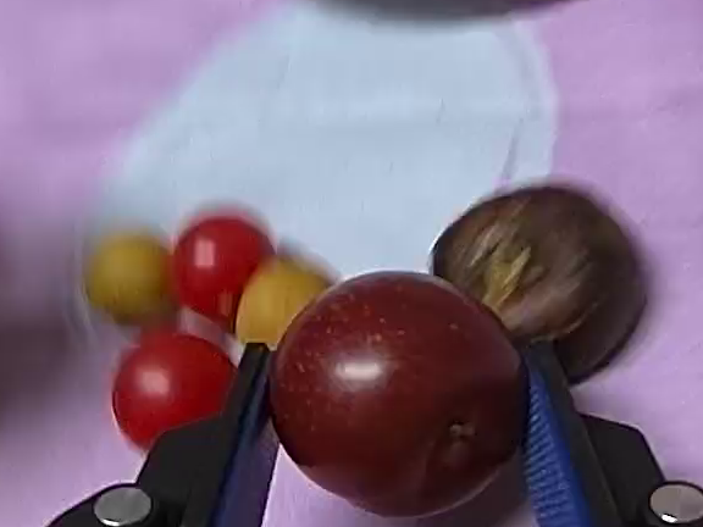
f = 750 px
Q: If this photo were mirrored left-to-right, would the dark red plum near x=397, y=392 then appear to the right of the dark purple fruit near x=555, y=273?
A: yes
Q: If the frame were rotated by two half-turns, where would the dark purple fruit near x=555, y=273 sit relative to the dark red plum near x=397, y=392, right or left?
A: right
